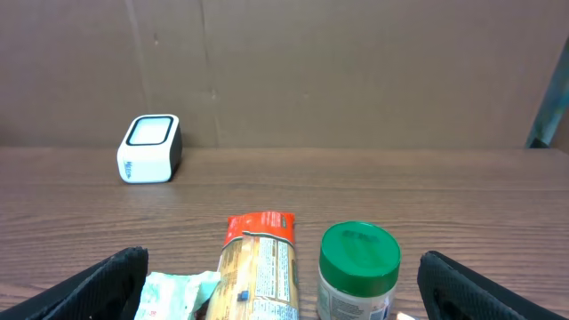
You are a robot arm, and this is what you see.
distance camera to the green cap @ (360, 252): 23.5 cm
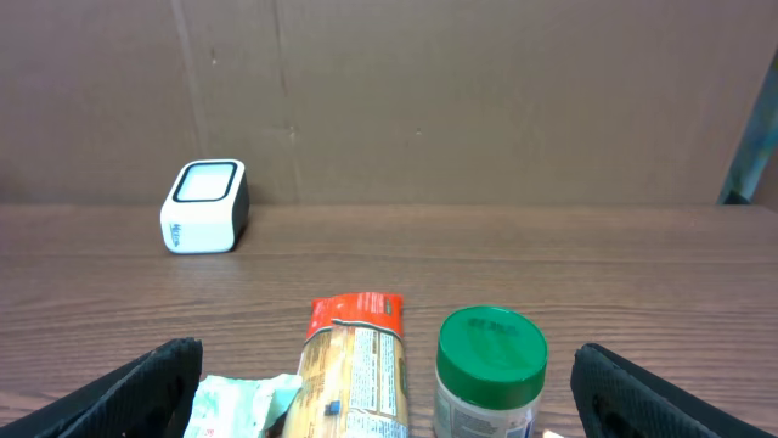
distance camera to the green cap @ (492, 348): 23.4 cm
